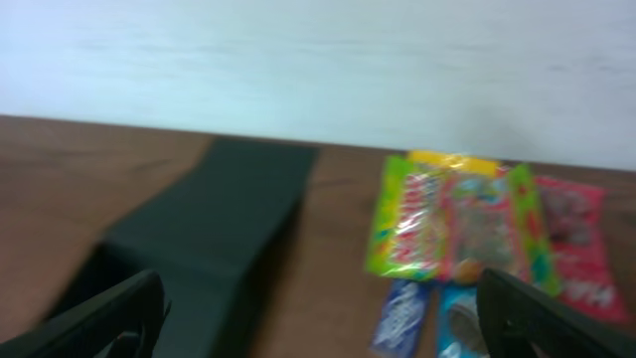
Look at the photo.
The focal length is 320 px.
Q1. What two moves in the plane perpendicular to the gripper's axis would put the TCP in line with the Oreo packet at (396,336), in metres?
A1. Right: 0.079 m, then down: 0.204 m.

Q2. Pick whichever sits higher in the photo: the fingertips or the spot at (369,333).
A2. The fingertips.

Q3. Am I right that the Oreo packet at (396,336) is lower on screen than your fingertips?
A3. Yes.

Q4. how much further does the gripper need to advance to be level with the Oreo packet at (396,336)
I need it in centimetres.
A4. 15.3 cm.

